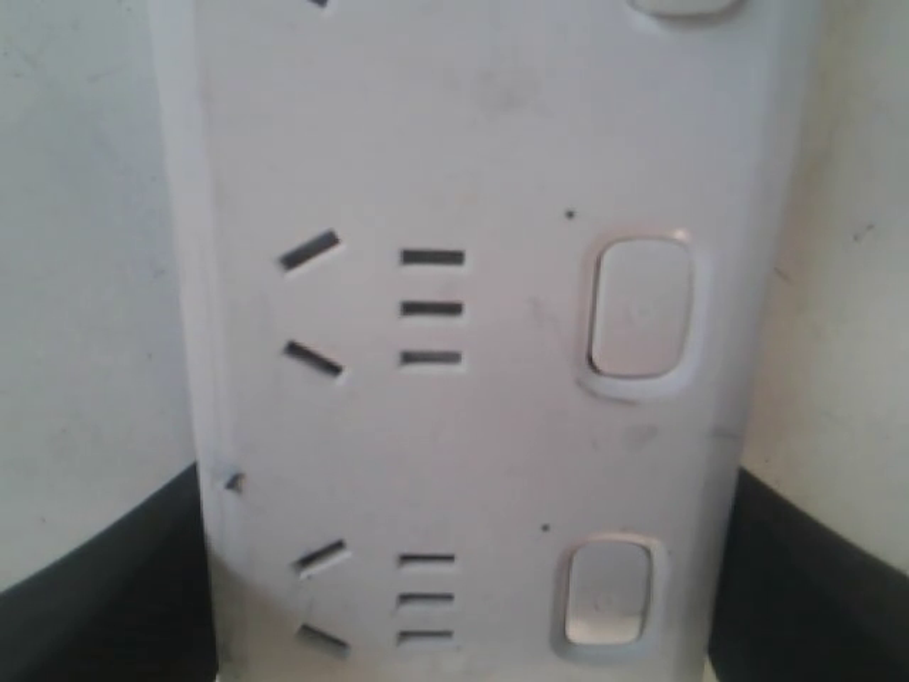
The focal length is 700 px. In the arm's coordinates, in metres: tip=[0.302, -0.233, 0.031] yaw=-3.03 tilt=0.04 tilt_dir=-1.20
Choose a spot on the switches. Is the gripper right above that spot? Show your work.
Switches: pixel (642, 313)
Spot straight below the gripper: (461, 496)
Offset right in the picture ≈ 0.020 m
Offset up in the picture ≈ 0.043 m
Picture right, in the arm's axes = (cos(yaw), sin(yaw)) = (cos(-3.03), sin(-3.03)) = (-0.994, -0.111)
Picture up, in the arm's axes = (-sin(yaw), cos(yaw)) = (0.111, -0.994)
Move = offset right * picture right + offset up * picture up = 0.020 * (-0.994, -0.111) + 0.043 * (0.111, -0.994) = (-0.015, -0.045) m
Target = tip + move = (0.302, -0.233) + (-0.015, -0.045) = (0.287, -0.278) m
Length of the move = sqrt((-0.015)^2 + (-0.045)^2) = 0.047 m
Lined up (within 0.02 m)? 0.047 >= 0.02, so no
